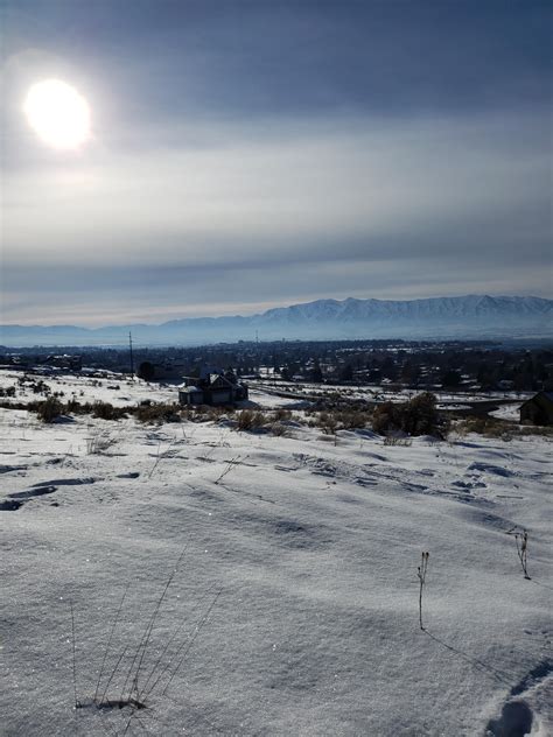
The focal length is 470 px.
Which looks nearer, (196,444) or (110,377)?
(196,444)

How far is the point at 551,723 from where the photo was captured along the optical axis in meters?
1.75

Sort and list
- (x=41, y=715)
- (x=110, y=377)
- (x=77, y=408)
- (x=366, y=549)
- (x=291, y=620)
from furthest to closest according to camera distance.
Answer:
1. (x=110, y=377)
2. (x=77, y=408)
3. (x=366, y=549)
4. (x=291, y=620)
5. (x=41, y=715)

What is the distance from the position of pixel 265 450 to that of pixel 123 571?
3.40m

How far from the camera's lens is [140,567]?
2461 mm

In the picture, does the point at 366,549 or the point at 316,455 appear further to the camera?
the point at 316,455

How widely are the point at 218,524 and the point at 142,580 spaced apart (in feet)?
2.68

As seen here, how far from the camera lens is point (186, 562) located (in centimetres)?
256

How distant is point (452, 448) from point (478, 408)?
129 feet

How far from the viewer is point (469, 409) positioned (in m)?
41.2

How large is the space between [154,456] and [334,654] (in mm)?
3261

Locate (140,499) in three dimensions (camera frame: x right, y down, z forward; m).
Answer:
(-0.98, 0.94, 3.40)

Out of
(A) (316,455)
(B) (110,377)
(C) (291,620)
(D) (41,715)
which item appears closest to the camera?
(D) (41,715)

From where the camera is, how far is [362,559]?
9.58 feet

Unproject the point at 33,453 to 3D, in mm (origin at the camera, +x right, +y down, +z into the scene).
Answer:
(-2444, 850, 4746)

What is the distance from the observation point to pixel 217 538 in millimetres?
2914

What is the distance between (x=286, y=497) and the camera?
12.3ft

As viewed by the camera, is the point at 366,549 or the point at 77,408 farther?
the point at 77,408

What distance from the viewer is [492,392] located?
65875mm

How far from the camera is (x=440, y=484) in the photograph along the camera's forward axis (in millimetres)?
5160

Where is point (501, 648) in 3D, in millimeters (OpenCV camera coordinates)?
(1019, 1273, 2143)

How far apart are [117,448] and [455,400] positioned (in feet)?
171

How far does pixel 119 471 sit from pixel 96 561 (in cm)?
172
